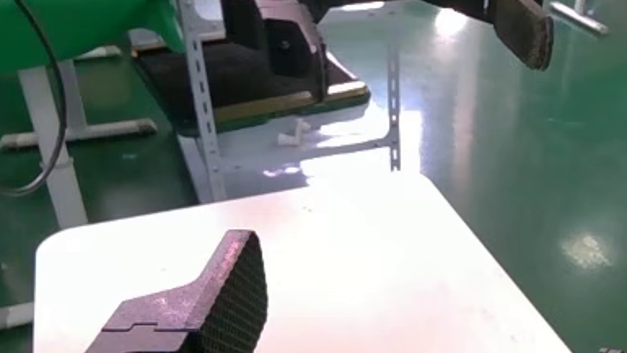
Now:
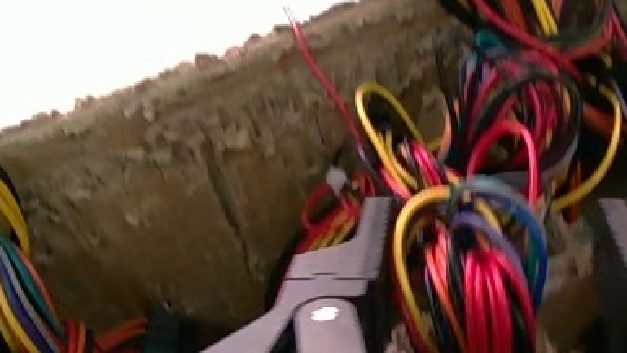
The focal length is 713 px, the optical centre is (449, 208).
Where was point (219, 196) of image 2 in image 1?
out of view
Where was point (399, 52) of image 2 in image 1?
out of view
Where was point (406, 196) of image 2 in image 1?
out of view
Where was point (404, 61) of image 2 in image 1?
out of view
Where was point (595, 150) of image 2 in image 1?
out of view
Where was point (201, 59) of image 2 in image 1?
out of view
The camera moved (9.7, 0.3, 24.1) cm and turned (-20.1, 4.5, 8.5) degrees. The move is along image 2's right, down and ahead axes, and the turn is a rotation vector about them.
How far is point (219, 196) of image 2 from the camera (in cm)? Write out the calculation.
Same point in image 1: out of view, so can't triangulate
Depth by eye ≈ 22.7 cm
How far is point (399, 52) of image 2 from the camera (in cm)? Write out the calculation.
Same point in image 1: out of view, so can't triangulate
Depth by eye ≈ 22.7 cm
